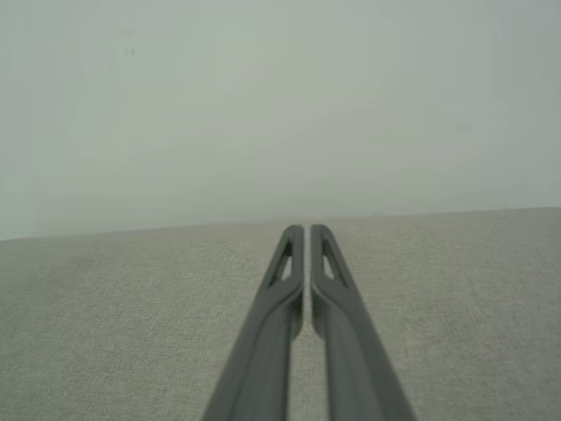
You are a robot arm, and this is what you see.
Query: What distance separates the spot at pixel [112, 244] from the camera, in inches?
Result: approx. 19.7 in
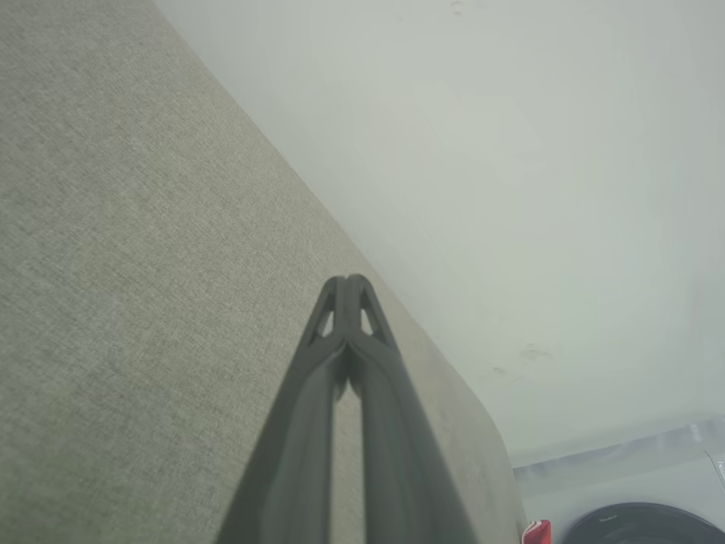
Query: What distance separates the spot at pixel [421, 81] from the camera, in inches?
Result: approx. 21.0 in
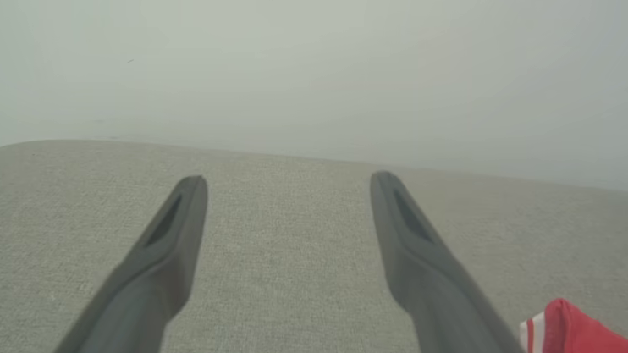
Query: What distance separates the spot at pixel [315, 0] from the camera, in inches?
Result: approx. 23.7 in
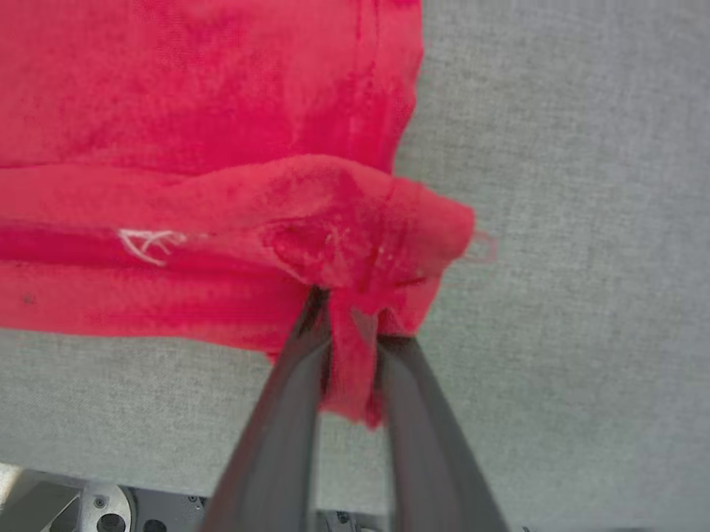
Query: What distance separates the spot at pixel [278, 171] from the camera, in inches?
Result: approx. 3.6 in
